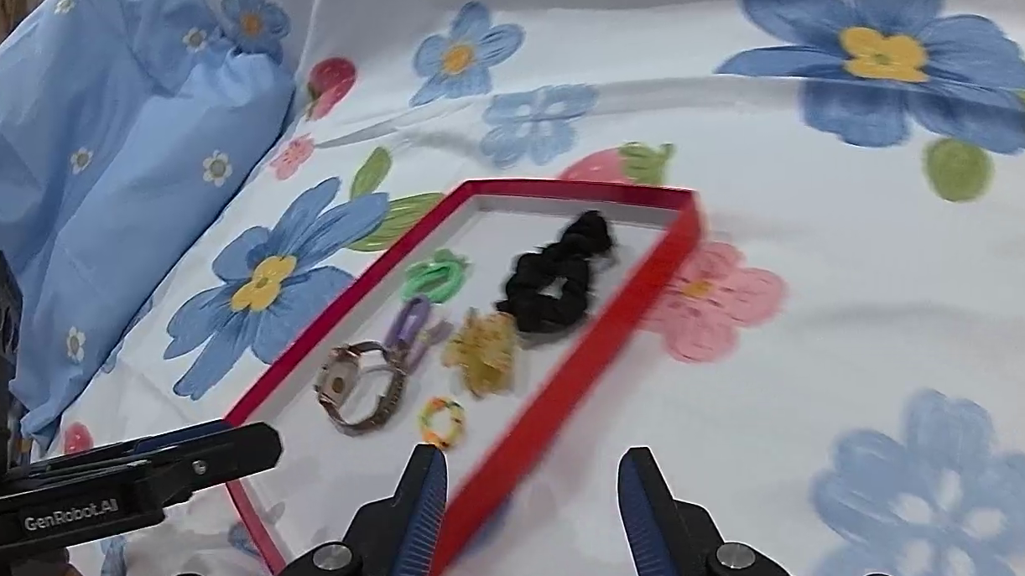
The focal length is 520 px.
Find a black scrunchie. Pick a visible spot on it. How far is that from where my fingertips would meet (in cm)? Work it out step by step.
Where the fingertips would meet: pixel (531, 467), depth ≈ 12.9 cm
Black scrunchie: pixel (537, 312), depth ≈ 27.4 cm
Forward = object depth - fingertip depth = 27.4 - 12.9 = 14.5 cm
Right of the fingertips ≈ 0.4 cm
Down from the fingertips ≈ -4.3 cm
Straight-line distance = √(forward² + right² + down²) = √(14.5² + 0.4² + (-4.3)²) = 15.1 cm
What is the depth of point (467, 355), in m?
0.263
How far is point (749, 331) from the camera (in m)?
0.228
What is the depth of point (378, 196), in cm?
47.3
